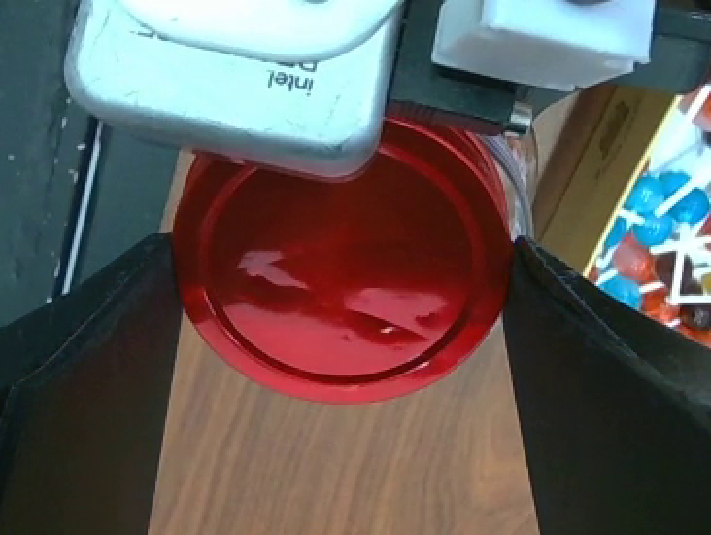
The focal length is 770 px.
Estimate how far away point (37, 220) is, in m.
0.302
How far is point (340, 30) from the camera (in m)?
0.096
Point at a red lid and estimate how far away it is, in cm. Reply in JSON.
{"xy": [344, 292], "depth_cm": 14.1}
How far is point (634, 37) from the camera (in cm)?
8.1
